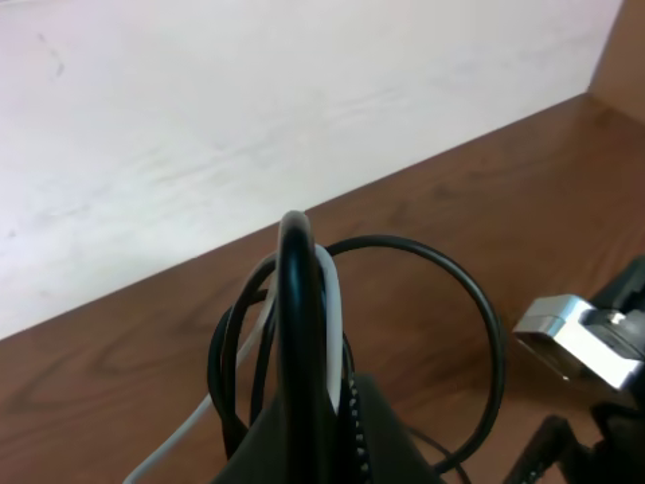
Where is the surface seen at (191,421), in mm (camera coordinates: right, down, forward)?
(-136, 187, 455)

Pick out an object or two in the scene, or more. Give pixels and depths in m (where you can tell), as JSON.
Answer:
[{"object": "white cable", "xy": [333, 303]}, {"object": "pale wall", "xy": [167, 135], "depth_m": 0.487}, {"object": "black cable", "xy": [495, 340]}]

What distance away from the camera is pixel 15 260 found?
1.604 feet

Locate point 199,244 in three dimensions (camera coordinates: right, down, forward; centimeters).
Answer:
(-17.2, 0.3, 61.3)

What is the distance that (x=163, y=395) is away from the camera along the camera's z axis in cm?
48.7

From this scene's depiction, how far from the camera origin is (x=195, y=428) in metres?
0.462

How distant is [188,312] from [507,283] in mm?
418

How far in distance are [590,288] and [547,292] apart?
5.9 centimetres

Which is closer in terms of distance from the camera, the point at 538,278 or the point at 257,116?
the point at 257,116

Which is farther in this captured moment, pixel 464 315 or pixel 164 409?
pixel 464 315

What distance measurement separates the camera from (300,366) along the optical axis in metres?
0.065

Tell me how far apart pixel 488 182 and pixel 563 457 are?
549 millimetres

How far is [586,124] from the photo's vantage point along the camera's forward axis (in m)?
0.820

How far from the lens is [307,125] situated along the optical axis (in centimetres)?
57.9

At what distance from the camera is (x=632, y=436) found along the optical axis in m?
0.211

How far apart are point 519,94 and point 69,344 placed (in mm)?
812

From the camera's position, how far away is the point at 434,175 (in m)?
0.730

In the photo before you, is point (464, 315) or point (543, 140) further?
point (543, 140)
